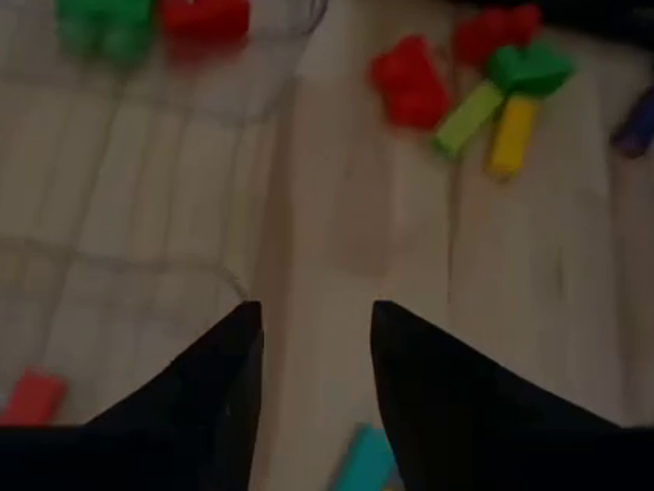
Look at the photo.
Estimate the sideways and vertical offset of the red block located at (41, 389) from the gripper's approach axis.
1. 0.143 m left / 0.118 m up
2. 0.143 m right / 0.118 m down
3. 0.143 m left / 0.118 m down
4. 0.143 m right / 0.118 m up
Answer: 3
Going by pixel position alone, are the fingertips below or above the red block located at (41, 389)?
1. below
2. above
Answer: 2
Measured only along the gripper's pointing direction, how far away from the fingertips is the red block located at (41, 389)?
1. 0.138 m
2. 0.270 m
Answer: 1
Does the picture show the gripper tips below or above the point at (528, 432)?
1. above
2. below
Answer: 1
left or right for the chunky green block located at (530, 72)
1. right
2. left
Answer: 1
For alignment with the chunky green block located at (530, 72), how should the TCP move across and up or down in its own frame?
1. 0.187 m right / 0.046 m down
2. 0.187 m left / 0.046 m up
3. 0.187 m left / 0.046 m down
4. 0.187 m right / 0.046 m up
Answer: 4
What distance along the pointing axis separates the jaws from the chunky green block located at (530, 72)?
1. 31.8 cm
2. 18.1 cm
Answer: 1
